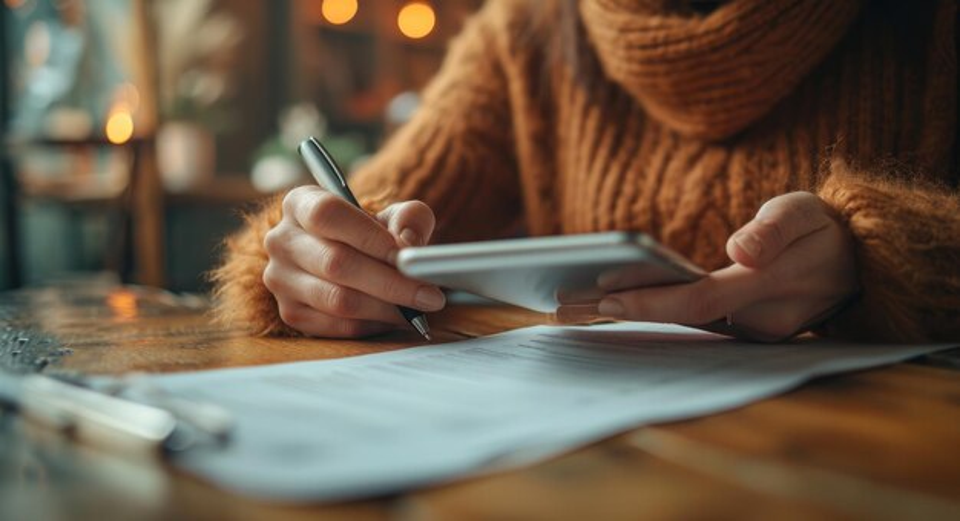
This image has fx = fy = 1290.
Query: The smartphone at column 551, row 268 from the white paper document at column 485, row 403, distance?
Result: 8.0 cm.
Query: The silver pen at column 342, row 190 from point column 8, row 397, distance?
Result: 25.8 cm.
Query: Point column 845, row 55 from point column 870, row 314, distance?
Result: 31.3 cm.
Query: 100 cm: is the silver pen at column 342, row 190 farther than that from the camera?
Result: Nope.
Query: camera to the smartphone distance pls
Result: 52.6 cm.
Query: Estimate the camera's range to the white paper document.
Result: 46.9 cm.
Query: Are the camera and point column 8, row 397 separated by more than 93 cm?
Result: Nope.
